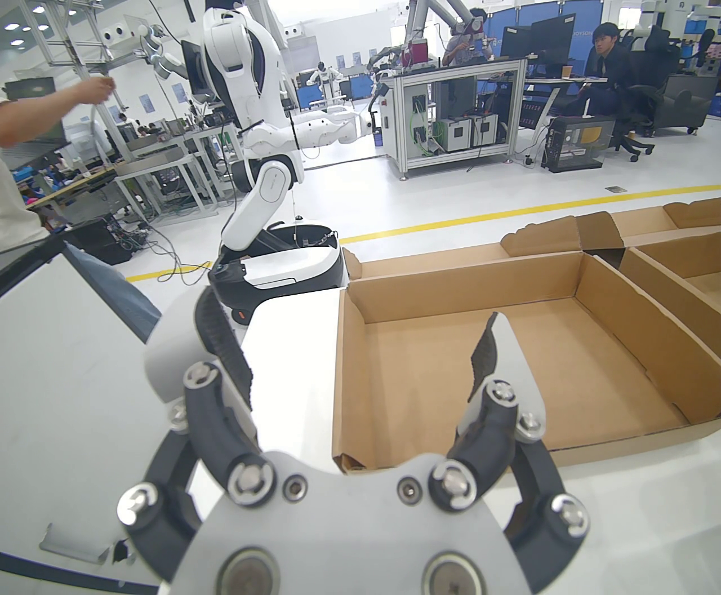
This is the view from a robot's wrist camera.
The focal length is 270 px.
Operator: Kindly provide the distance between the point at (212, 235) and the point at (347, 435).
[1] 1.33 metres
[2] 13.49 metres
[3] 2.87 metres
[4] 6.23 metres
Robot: [3] 2.87 metres
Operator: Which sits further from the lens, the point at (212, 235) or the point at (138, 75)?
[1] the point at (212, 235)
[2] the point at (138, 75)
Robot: [2] the point at (138, 75)
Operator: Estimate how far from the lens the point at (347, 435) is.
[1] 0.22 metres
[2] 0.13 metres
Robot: [1] 0.22 metres
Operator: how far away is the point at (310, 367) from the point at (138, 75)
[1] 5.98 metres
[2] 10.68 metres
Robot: [1] 5.98 metres
